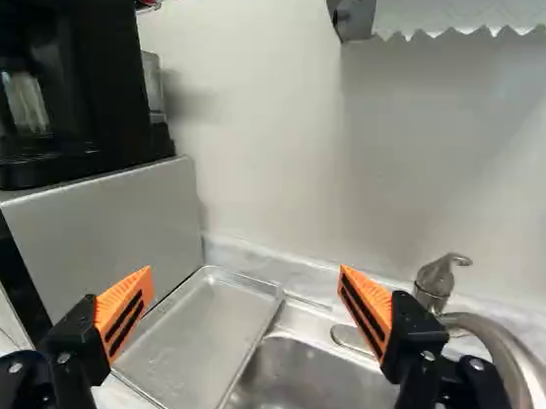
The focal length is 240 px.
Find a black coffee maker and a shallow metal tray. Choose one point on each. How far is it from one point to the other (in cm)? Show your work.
Black coffee maker: at (28, 81), depth ≈ 38.3 cm
Shallow metal tray: at (205, 342), depth ≈ 46.9 cm
Offset in the image plane ≈ 55.5 cm
Depth offset = 46.9 - 38.3 = 8.6 cm
Straight-line distance = sqrt(offset in the image plane^2 + depth offset^2) = sqrt(55.5^2 + 8.6^2) = 56.2 cm
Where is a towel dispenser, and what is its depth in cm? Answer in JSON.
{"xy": [450, 7], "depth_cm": 20.0}
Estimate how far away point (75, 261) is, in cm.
34.3
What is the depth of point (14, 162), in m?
0.296
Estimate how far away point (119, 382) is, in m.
0.396
